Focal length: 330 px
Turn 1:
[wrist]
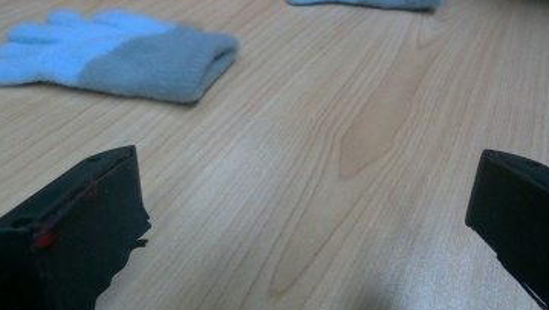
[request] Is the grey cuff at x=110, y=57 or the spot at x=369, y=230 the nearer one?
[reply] the spot at x=369, y=230
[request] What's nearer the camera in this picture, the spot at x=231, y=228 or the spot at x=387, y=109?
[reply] the spot at x=231, y=228
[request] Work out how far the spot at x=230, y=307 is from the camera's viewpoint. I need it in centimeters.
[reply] about 11.1 cm
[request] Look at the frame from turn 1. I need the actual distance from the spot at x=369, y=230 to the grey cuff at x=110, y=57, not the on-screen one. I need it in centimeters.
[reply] about 15.7 cm
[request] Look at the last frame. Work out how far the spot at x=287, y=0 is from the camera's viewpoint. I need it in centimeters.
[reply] about 25.2 cm
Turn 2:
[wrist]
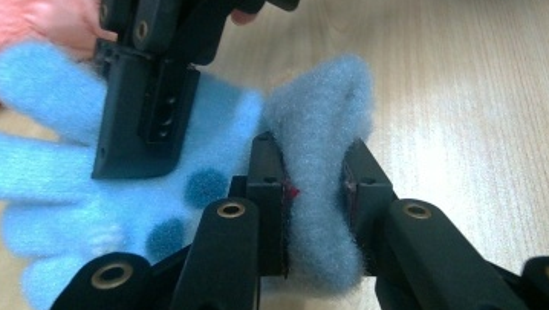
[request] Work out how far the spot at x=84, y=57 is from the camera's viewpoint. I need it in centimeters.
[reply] about 18.5 cm
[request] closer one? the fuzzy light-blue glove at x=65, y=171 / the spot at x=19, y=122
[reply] the fuzzy light-blue glove at x=65, y=171
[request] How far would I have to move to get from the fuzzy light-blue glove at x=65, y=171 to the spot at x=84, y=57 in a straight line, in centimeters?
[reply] about 10.9 cm
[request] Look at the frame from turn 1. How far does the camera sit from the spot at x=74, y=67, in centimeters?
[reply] about 17.2 cm
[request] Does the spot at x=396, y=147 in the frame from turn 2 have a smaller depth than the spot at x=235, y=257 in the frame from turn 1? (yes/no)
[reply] no
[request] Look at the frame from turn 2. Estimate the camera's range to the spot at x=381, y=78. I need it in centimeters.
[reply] about 18.0 cm
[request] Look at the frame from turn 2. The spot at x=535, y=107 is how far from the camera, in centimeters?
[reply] about 16.4 cm
